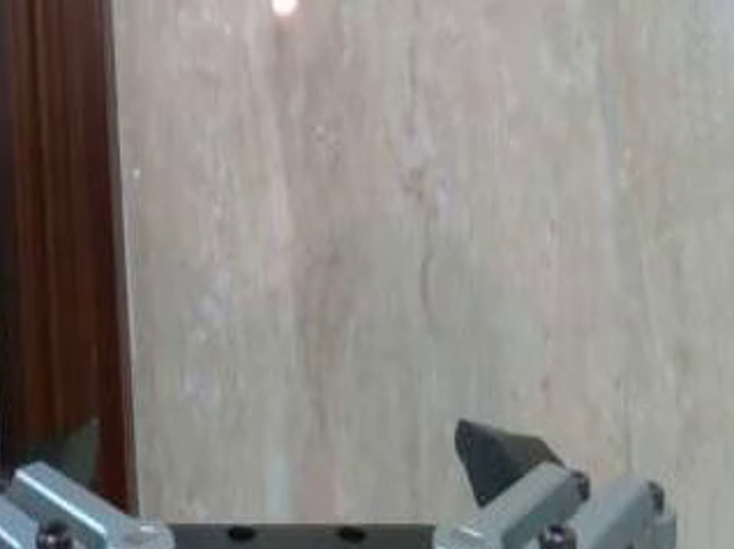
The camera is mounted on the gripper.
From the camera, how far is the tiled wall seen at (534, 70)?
Roughly 36.4 cm from the viewpoint.

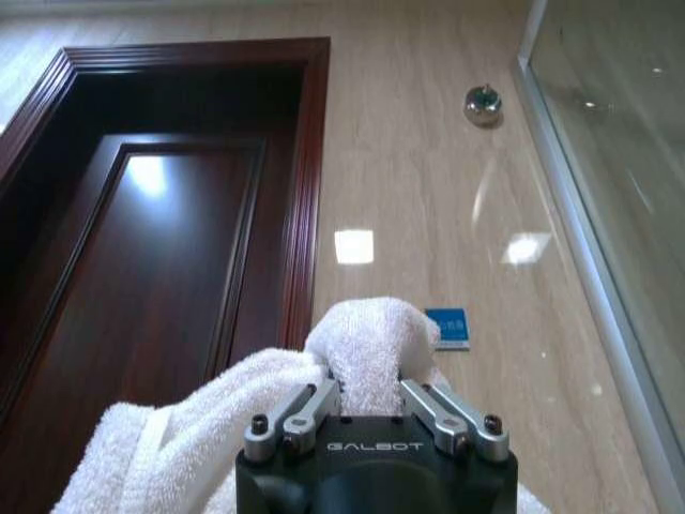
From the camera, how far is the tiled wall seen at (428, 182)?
Roughly 73.7 cm from the viewpoint.

